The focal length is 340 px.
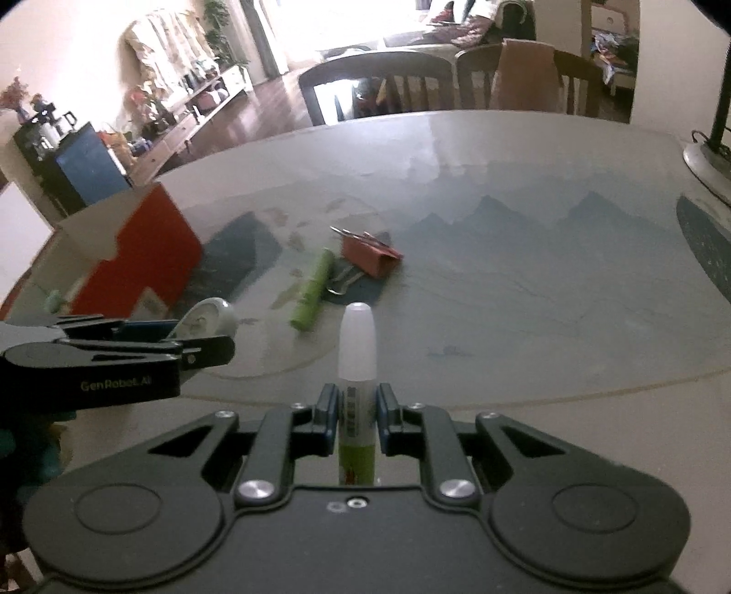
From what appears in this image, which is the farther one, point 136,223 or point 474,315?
point 136,223

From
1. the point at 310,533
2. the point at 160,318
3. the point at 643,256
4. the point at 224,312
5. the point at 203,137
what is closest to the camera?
the point at 310,533

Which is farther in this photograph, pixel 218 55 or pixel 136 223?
pixel 218 55

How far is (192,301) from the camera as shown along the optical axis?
33.9 centimetres

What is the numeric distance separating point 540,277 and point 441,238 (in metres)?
0.100

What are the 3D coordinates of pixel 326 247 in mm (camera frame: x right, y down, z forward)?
(-32, -66, 337)

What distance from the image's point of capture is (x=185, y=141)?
265.5 cm

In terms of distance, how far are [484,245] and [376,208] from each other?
12.5 cm

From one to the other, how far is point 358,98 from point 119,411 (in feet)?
8.669

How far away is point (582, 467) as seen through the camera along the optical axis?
56mm

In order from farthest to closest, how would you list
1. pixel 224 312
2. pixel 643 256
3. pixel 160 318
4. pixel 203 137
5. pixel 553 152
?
pixel 203 137 → pixel 553 152 → pixel 160 318 → pixel 643 256 → pixel 224 312

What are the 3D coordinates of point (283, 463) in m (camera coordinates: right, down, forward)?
(-0.016, 0.032, 0.067)

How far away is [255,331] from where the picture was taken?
0.295m

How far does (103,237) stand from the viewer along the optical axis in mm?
396

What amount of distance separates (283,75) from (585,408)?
5105mm

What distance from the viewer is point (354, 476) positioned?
0.120 meters

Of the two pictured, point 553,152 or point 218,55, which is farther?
point 218,55

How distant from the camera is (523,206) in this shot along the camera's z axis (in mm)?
315

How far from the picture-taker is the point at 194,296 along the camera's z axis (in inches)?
13.53

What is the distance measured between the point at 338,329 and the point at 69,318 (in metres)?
0.214

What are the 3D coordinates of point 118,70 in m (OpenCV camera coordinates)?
(-2.165, -2.185, 1.881)

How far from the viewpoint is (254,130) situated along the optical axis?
2.665 metres

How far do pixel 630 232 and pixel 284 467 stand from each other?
1.241ft
